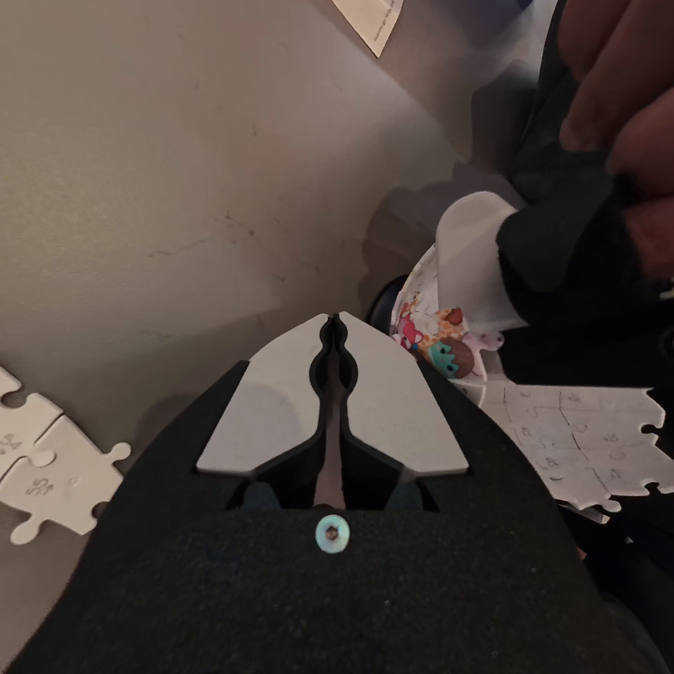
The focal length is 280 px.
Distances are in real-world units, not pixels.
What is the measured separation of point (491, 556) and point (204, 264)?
0.12m

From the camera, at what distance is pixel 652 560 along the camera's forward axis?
0.933ft

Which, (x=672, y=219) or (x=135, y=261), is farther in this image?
(x=135, y=261)

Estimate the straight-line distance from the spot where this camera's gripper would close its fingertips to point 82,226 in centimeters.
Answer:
10.0

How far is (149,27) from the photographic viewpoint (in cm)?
10.4

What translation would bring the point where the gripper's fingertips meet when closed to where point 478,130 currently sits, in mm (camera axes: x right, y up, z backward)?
(112, 151, -77)

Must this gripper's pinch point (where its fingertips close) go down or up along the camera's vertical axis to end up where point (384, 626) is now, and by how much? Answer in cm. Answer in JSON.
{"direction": "down", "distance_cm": 5.0}

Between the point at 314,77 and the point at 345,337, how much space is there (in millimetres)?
134

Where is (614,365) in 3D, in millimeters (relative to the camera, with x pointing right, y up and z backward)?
(59, -6, -60)

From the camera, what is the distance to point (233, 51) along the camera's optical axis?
0.12 m

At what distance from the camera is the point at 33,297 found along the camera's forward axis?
0.288 feet

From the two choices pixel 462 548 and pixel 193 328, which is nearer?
pixel 462 548

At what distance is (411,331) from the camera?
0.11 metres

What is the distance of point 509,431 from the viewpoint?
0.16m

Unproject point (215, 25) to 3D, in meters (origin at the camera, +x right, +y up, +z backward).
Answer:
(-0.050, 0.127, -0.116)

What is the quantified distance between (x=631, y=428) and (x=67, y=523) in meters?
0.23

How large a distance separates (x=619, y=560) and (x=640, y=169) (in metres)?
0.45

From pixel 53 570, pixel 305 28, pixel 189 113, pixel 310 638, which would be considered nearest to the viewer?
pixel 310 638

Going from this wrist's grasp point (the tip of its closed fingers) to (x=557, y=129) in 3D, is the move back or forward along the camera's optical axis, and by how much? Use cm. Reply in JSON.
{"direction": "forward", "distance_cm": 7.0}

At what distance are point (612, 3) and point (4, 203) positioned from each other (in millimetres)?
165

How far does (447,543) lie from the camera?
4.8 cm

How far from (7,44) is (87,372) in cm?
10.1

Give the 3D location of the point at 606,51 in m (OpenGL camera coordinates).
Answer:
(0.062, 0.066, -0.065)

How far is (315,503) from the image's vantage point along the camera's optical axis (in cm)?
14.5

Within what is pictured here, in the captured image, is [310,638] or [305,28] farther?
[305,28]

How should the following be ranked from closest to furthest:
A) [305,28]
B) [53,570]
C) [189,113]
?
[53,570]
[189,113]
[305,28]

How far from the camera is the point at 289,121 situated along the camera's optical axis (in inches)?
5.28
